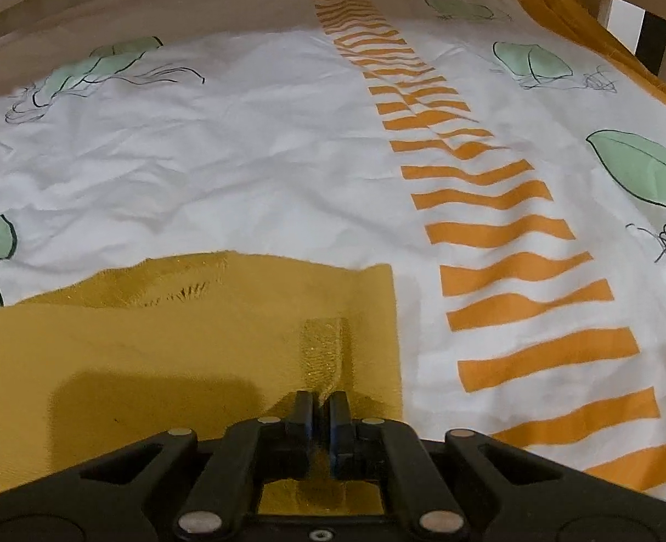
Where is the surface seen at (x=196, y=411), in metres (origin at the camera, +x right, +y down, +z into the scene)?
(-0.052, 0.053, 0.144)

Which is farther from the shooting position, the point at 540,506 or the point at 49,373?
the point at 49,373

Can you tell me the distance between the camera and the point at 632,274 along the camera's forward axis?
0.637 ft

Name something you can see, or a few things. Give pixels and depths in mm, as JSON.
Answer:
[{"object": "yellow garment", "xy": [99, 366], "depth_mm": 158}]

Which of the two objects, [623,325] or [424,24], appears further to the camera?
[424,24]

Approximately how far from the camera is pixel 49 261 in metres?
0.210

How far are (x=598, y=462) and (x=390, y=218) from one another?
0.540 feet

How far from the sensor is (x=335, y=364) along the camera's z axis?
0.161m

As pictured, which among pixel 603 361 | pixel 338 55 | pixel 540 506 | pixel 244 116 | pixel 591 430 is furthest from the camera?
pixel 338 55

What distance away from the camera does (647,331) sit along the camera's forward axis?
0.168 meters

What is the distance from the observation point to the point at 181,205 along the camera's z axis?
9.42 inches

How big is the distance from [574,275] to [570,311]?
26 mm

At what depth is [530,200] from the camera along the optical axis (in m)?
0.237

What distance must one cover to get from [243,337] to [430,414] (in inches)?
3.32

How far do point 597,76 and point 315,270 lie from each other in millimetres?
508

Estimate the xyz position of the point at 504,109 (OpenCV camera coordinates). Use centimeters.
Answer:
(16.2, -15.6, 34.5)

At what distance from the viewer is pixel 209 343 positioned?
16.9cm

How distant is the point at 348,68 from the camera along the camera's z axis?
0.374 m
